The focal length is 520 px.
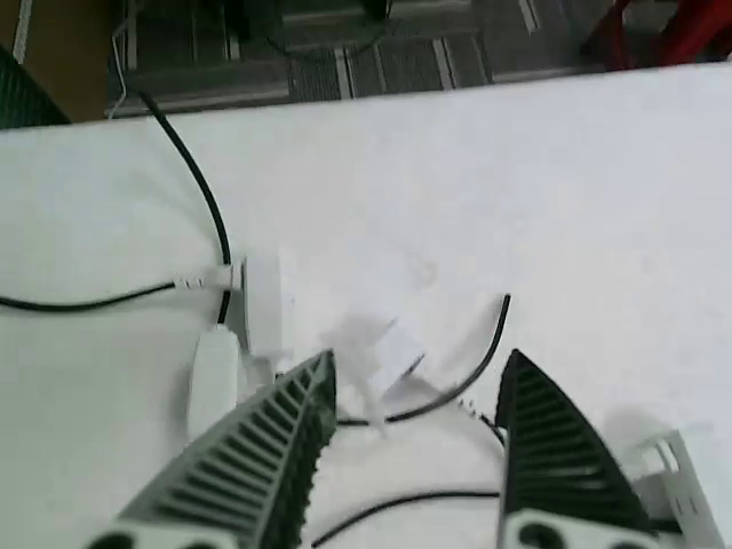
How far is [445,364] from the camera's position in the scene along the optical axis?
0.266m

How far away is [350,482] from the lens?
0.814 feet

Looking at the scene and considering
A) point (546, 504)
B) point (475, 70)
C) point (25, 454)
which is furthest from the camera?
point (475, 70)

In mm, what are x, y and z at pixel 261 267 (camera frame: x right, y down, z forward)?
(-46, 0, 259)

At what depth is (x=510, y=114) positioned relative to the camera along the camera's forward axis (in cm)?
30.0

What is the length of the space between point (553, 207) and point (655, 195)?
5.9 centimetres

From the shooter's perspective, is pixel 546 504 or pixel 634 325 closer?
pixel 546 504

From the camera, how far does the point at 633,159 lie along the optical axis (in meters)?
0.295

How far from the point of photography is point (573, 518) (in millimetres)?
77

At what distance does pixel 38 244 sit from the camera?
26.6 cm

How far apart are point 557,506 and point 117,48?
52.34 inches

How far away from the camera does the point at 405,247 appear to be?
278mm

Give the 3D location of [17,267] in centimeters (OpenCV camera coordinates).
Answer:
(-16.9, 0.0, 26.2)

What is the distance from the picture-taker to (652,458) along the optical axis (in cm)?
23.9

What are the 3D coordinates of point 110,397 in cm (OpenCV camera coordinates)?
(-11.3, 6.0, 24.2)

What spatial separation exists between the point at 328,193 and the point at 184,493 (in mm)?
213

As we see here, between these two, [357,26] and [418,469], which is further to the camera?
[357,26]

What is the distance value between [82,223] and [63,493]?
12.9cm

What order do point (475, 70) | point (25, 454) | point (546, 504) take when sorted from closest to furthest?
point (546, 504)
point (25, 454)
point (475, 70)

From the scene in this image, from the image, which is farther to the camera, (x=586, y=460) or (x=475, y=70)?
(x=475, y=70)

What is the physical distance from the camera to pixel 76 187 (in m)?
0.275

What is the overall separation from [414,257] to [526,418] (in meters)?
0.179

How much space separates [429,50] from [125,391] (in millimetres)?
1126
